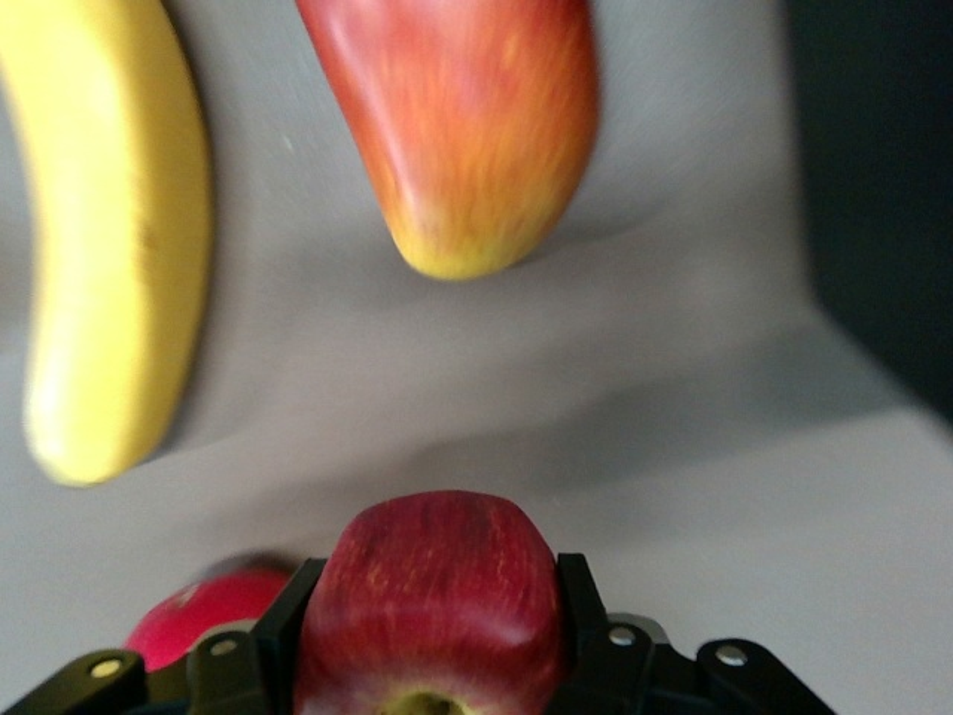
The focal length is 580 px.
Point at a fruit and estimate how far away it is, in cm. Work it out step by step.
Location: (435, 611)
Opposite edges: (308, 603), (560, 603)
Span in the image = 560 - 308 = 252 px
Real span ~ 5.4 cm
Depth = focal length * real span / span in the image = 580 * 5.4 / 252 = 12.4 cm
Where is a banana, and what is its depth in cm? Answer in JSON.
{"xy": [94, 70], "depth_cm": 13.7}
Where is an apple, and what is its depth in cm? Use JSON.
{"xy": [233, 599], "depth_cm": 20.4}
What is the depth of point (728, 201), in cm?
16.8
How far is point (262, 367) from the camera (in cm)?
20.0
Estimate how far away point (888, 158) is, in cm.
16.0
